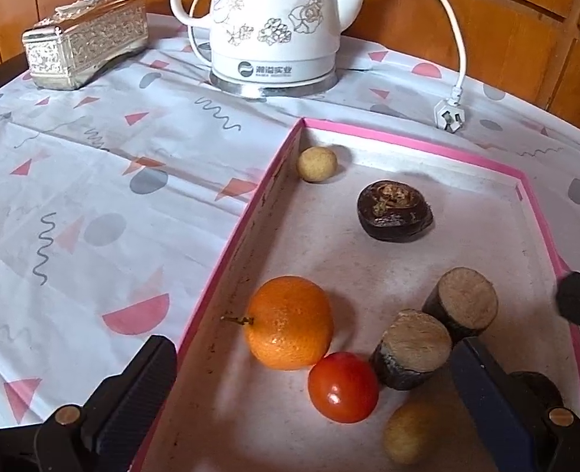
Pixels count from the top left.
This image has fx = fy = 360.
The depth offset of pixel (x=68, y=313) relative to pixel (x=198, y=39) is -28 centimetres.
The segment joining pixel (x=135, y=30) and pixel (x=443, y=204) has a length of 49 centimetres.
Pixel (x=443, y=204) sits 25 centimetres from the camera.
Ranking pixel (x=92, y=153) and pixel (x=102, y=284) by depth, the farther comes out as pixel (x=92, y=153).
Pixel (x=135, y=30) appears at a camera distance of 44 centimetres.
